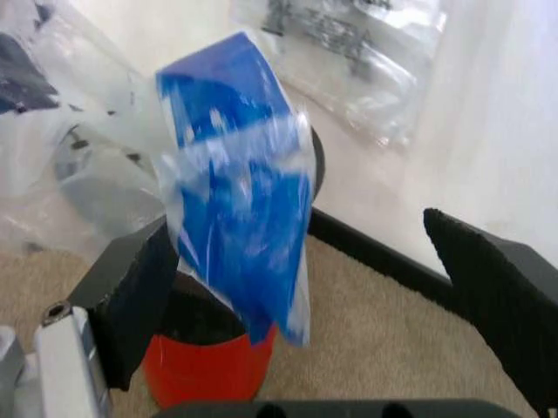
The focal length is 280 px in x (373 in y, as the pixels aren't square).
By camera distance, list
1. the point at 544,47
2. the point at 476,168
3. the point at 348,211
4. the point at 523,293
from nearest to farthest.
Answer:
the point at 523,293
the point at 544,47
the point at 476,168
the point at 348,211

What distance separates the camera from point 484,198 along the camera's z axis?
441 millimetres

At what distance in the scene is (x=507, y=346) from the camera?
0.082 m

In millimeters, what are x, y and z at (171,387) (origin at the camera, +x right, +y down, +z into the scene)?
(-118, 149, 315)

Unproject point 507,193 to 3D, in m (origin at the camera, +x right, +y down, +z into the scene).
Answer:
(0.350, -0.018, 0.424)

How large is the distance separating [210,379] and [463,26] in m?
0.457

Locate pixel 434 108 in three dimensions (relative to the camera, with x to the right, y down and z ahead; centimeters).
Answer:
(23.8, -11.5, 42.3)

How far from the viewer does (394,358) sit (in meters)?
0.464

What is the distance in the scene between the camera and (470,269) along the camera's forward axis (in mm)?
96

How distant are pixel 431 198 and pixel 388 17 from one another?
0.780 feet

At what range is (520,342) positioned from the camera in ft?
0.255

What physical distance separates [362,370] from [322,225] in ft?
0.732

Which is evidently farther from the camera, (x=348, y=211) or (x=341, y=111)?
(x=348, y=211)

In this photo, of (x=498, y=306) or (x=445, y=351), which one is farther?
(x=445, y=351)

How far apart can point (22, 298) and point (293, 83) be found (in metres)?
0.500

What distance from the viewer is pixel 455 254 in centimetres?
10.3

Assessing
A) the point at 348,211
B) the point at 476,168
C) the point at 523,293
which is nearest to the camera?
the point at 523,293

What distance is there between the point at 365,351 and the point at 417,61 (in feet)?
1.104

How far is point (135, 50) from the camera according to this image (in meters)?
0.640

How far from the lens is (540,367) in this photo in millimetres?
73

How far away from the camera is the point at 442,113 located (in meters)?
0.422

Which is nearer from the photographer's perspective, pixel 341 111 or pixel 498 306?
pixel 498 306

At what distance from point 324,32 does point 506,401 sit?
519mm
